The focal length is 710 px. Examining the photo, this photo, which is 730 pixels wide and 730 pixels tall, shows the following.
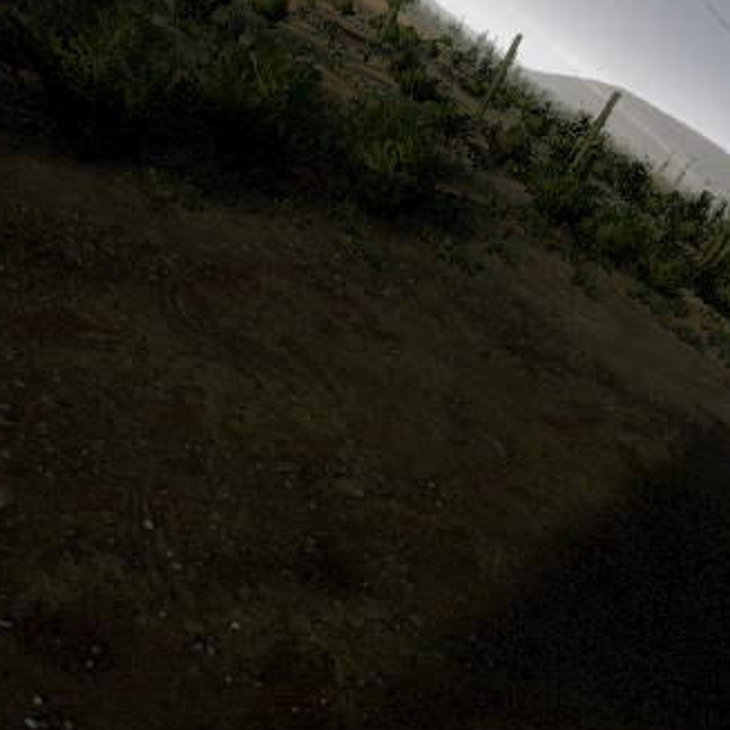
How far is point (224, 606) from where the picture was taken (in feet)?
15.0

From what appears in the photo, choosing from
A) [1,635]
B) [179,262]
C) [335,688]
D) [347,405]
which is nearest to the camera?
[1,635]

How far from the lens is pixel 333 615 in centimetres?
488

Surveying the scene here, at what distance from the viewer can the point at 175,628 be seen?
4294mm

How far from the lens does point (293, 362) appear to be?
7811mm

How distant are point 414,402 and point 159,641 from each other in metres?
4.53

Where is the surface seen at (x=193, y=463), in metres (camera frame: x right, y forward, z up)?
(-1.29, 5.70, -0.79)

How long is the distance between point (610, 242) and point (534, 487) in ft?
55.8

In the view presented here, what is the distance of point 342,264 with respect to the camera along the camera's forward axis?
37.9ft

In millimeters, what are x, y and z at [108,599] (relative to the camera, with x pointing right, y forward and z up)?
(-1480, 4281, -1393)

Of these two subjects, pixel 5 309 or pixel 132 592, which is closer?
pixel 132 592

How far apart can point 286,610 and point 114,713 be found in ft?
4.23

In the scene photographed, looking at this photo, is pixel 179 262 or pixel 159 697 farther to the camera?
pixel 179 262

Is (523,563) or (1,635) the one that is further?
(523,563)

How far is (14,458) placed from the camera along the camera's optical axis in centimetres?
500

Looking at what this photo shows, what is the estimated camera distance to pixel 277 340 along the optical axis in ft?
26.6

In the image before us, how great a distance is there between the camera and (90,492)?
502cm

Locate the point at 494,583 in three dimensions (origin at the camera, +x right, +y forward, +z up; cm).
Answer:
(114, 599, -193)

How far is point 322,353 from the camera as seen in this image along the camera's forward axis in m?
8.30

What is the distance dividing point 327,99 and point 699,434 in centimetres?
1762

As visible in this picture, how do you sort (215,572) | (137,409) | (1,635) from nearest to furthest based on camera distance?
(1,635) < (215,572) < (137,409)

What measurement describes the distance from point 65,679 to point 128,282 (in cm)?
476

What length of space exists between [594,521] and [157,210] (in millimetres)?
6735
